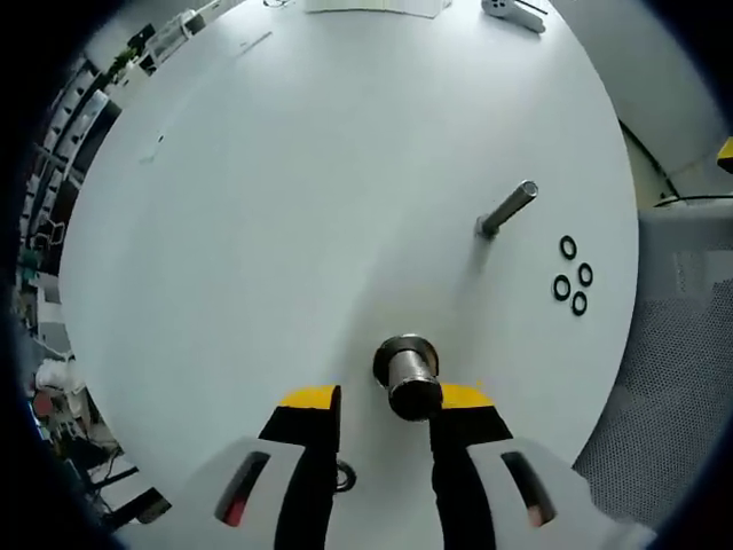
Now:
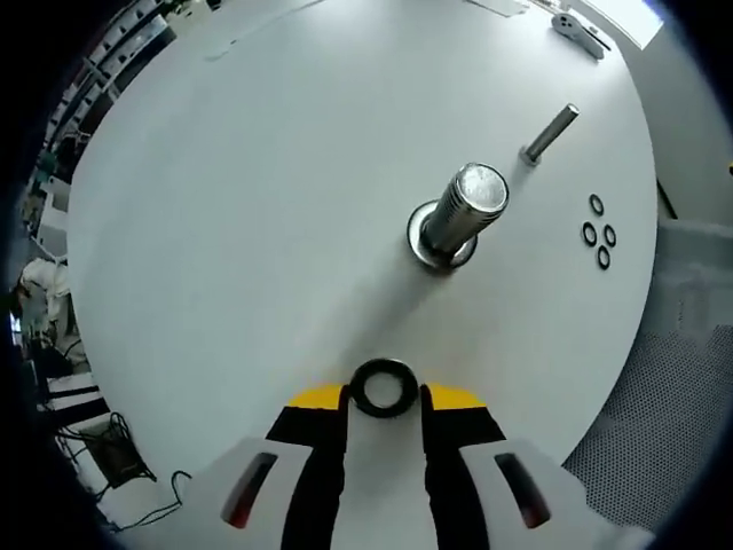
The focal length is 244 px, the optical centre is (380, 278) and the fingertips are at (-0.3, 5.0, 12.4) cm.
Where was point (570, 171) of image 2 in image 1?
[534, 222]
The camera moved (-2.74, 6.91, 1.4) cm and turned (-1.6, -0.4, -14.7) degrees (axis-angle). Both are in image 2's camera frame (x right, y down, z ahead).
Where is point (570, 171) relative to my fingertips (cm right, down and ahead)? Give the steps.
Same point in image 1: (534, 222)
Lens distortion: too large to triangulate
Estimated depth ≈ 13.8 cm
Right of the camera ≈ 15.5 cm
Down from the camera ≈ -8.7 cm
Offset = (right, down, depth) − fingertips = (15.5, -8.7, 13.8) − (-0.3, 5.0, 12.4) = (15.8, -13.7, 1.4) cm
Between the fingers? no
